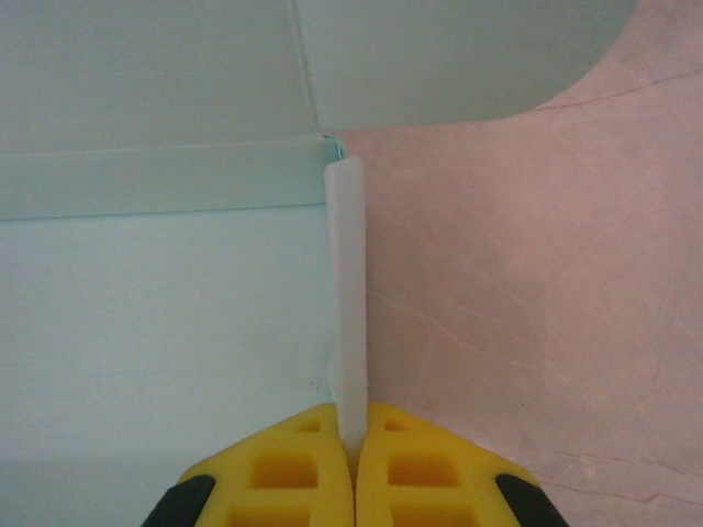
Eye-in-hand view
the box near (x=348, y=296) z distance from camera	75 mm
depth to the point at (x=620, y=412)	111 mm
the point at (x=144, y=170) camera depth	111 mm
